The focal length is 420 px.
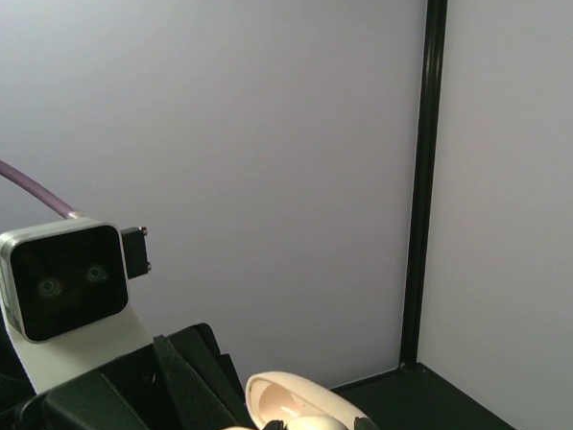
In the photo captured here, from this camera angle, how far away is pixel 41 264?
0.16 meters

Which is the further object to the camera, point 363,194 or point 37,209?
point 363,194

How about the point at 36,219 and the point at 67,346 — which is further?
the point at 36,219

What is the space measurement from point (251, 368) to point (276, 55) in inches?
22.59

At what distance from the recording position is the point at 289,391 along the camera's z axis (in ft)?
0.43

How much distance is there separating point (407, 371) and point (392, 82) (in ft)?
2.03

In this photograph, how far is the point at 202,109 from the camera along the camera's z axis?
675 millimetres

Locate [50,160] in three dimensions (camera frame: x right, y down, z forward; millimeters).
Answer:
(-331, -76, 598)

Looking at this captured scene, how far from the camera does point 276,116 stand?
73.1 cm

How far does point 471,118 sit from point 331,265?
15.46 inches

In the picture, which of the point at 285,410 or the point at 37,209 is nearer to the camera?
the point at 285,410

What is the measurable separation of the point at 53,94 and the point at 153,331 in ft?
1.29

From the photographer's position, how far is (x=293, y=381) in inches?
5.30

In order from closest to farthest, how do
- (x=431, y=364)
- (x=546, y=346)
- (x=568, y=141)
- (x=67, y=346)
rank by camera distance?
(x=67, y=346), (x=568, y=141), (x=546, y=346), (x=431, y=364)

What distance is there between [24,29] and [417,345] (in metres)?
0.94

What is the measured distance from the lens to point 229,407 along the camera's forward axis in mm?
157

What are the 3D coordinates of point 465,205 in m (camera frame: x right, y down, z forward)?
(0.353, -0.018, 0.801)

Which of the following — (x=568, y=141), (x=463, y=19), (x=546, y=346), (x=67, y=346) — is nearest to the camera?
(x=67, y=346)

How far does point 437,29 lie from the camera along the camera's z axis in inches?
32.27

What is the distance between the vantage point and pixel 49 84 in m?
0.58

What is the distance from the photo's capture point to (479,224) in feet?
2.53

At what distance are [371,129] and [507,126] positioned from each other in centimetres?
24.6

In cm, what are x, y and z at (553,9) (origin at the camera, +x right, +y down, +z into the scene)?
(41.2, -31.8, 61.2)
